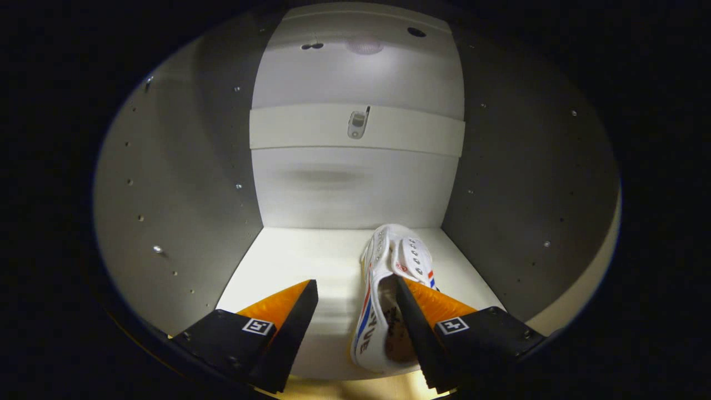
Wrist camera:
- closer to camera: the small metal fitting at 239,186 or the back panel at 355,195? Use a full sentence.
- Depth-wise, of the small metal fitting at 239,186 and the back panel at 355,195, the nearer is the small metal fitting.
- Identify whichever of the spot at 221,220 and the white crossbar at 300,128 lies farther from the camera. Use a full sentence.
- Out of the spot at 221,220 and the white crossbar at 300,128, the one further from the camera is the white crossbar at 300,128.
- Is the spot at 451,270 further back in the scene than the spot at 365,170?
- No.
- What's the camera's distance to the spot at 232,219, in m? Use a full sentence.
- The spot at 232,219 lies at roughly 0.194 m from the camera.
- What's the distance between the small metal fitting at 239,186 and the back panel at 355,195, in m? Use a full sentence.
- distance from the small metal fitting at 239,186 to the back panel at 355,195 is roughly 0.178 m
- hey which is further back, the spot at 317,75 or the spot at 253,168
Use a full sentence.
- Comparing the spot at 253,168 and the spot at 317,75, the more distant object is the spot at 253,168.
